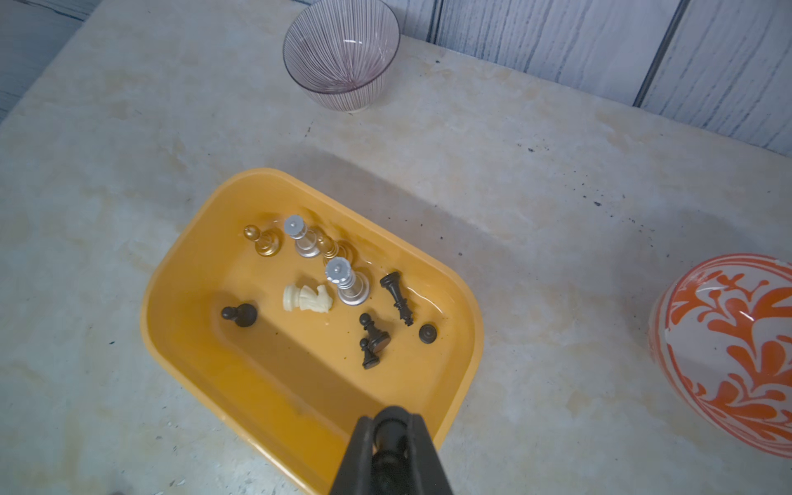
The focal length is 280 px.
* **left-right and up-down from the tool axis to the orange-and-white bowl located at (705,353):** Right: 243 millimeters / down: 68 millimeters
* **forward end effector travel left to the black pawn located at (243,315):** 147 millimeters
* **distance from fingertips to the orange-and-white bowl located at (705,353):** 272 millimeters
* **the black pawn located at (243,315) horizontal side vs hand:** Left
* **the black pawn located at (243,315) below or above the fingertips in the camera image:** Above
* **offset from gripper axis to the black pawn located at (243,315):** Left: 140 millimeters / down: 72 millimeters
